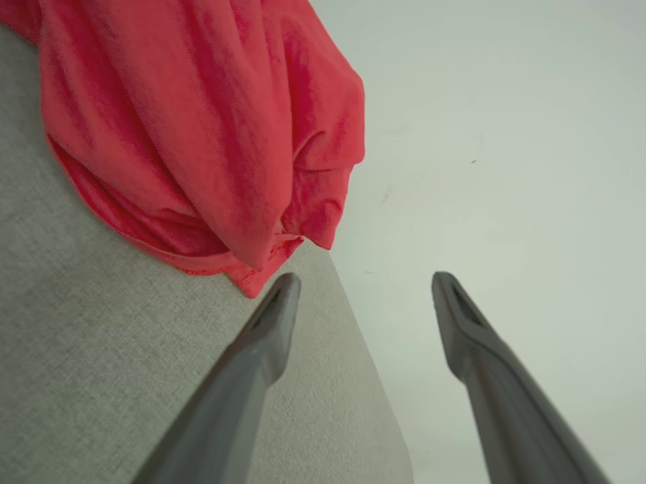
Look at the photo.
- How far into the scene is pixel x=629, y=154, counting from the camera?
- Close to 46.6 cm.
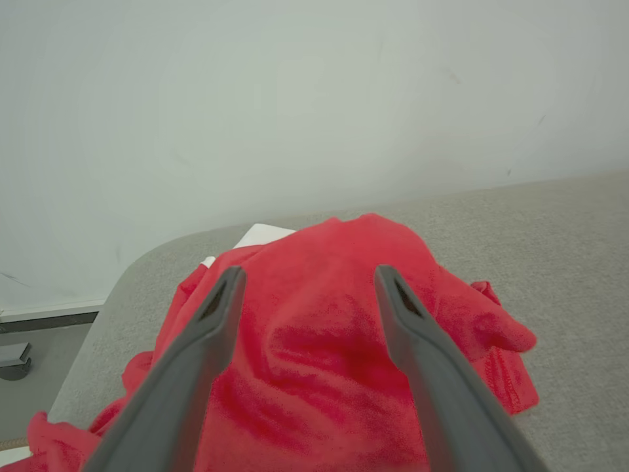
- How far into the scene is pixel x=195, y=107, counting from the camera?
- Close to 45.2 cm.
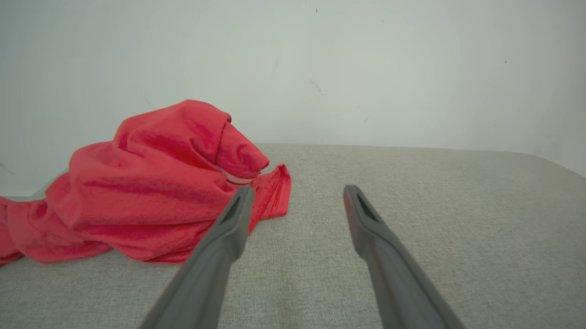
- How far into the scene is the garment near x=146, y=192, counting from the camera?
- Close to 16.1 cm.
